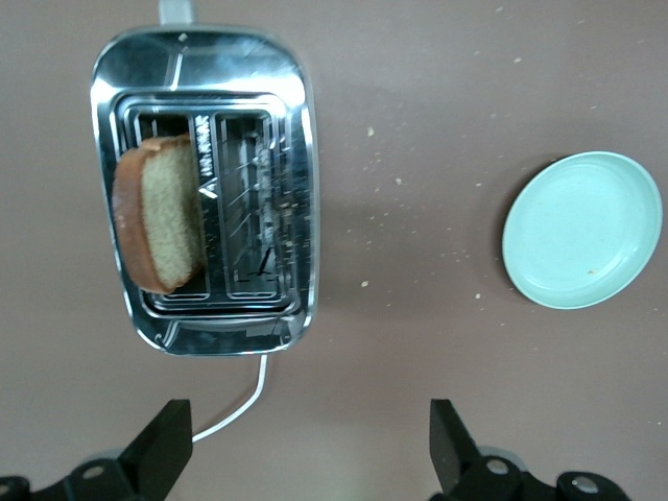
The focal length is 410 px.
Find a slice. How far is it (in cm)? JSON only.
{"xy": [153, 198], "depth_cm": 26.3}
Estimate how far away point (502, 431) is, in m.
0.60
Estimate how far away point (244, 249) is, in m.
0.32
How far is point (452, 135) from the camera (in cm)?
46.7
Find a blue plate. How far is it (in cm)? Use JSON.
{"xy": [582, 224], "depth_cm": 50.4}
